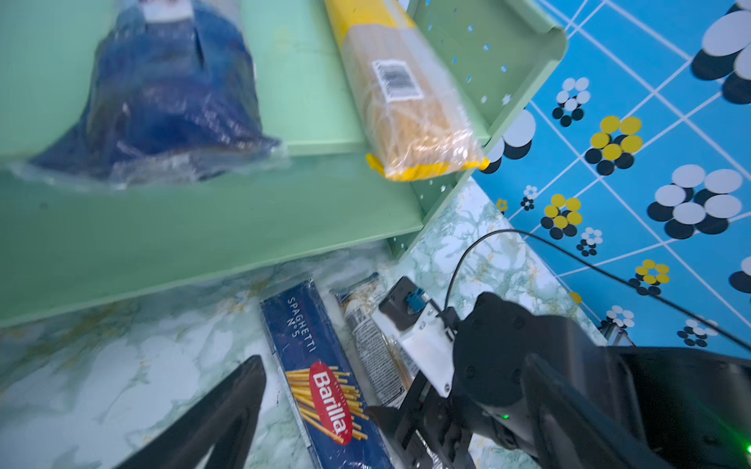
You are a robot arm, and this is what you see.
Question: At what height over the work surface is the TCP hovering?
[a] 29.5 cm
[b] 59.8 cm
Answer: [a] 29.5 cm

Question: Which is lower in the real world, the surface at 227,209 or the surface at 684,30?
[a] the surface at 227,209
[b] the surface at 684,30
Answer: [a] the surface at 227,209

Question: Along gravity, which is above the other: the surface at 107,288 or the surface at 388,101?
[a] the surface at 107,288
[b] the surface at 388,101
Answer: [b] the surface at 388,101

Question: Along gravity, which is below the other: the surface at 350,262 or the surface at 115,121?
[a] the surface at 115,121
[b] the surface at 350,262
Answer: [b] the surface at 350,262

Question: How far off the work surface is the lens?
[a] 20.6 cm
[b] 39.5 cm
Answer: [b] 39.5 cm

